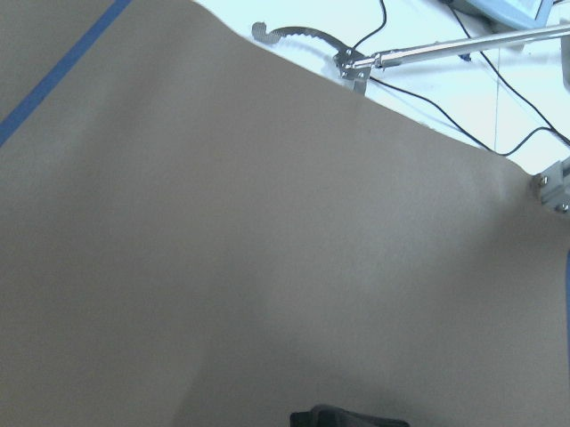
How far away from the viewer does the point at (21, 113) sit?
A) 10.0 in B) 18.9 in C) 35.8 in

A) 10.0 in

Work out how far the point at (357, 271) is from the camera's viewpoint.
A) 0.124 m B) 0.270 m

B) 0.270 m

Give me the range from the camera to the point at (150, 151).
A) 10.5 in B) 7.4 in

A) 10.5 in

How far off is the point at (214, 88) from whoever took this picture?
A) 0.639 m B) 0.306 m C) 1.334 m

B) 0.306 m

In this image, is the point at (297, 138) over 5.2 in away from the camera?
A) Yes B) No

A) Yes

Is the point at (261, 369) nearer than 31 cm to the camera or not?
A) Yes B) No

A) Yes

